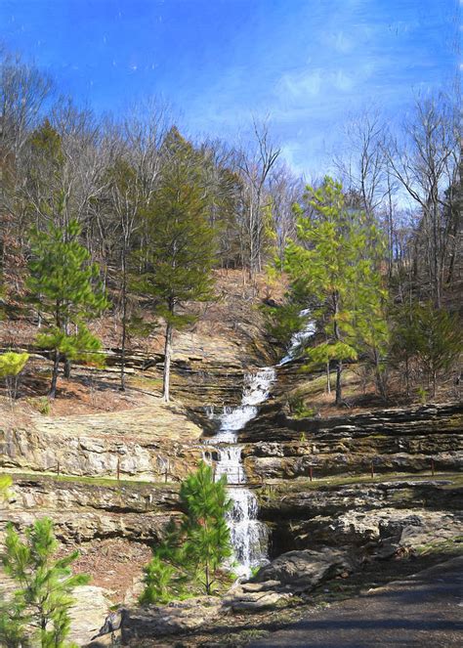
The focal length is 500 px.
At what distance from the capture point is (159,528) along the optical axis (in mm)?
15086

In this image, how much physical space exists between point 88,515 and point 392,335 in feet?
45.4

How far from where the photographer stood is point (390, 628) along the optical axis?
16.7 ft

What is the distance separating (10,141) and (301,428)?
27.8m

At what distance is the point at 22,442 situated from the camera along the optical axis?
15977 mm

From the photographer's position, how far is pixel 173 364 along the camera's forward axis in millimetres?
29094

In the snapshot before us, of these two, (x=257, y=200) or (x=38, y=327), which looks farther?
(x=257, y=200)

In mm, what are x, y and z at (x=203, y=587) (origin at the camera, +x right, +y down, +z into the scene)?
(-576, 5452, 10266)

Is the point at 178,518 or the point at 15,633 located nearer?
the point at 15,633

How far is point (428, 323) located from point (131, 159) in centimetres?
2511

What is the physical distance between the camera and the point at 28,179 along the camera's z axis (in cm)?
3247

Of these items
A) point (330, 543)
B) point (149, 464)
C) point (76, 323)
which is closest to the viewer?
point (330, 543)

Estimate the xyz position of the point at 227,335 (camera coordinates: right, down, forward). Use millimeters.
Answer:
(-300, 799, 33844)

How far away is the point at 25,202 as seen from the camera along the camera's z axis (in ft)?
99.3

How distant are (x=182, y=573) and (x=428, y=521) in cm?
549

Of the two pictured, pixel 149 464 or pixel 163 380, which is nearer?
pixel 149 464

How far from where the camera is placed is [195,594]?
32.0ft

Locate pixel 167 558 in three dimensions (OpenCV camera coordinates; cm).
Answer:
(-127, 465, 984)

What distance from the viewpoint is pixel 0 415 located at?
16.7m

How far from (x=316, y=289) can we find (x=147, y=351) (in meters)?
11.2

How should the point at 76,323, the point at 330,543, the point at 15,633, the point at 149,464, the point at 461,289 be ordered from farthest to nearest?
the point at 461,289 > the point at 76,323 > the point at 149,464 > the point at 330,543 > the point at 15,633

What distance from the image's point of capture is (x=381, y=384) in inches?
838

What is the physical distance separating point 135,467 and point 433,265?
2501 centimetres
